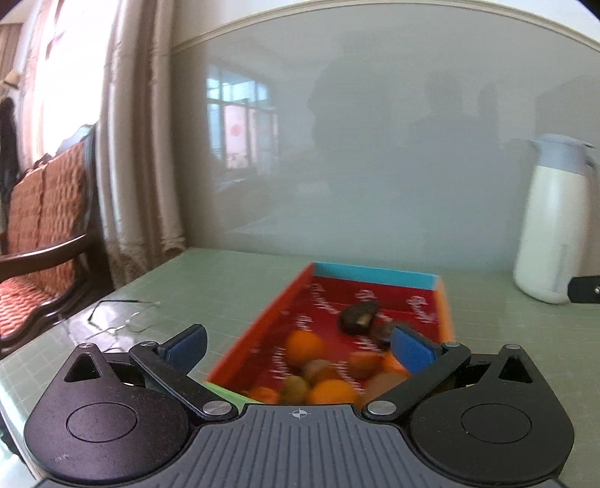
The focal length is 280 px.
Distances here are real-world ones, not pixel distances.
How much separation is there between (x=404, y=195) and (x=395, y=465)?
496 mm

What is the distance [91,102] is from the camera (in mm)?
804

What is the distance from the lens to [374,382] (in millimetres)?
189

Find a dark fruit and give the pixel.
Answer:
(356, 317)

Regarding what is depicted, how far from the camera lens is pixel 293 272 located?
0.479 m

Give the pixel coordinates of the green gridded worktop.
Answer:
[232, 278]

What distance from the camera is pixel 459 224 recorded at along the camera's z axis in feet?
1.489

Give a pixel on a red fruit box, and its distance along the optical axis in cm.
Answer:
(375, 279), 34.8 cm

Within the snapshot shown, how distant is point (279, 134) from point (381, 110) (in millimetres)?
209

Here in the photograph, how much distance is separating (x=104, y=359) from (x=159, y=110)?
640mm

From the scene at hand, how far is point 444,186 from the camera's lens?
0.445 metres

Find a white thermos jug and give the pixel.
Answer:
[549,222]

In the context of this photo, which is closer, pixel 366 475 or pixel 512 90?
pixel 366 475

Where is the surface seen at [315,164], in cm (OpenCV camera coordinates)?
(3.2, -18.3, 52.2)

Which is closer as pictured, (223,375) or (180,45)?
(223,375)

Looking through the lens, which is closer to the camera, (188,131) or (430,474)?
(430,474)

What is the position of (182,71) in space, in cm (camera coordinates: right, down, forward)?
(-29.8, -48.1, 55.3)

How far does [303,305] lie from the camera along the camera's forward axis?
1.117 ft

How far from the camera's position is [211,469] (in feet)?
0.132

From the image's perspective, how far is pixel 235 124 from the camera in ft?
1.814

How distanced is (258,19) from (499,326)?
0.731 m
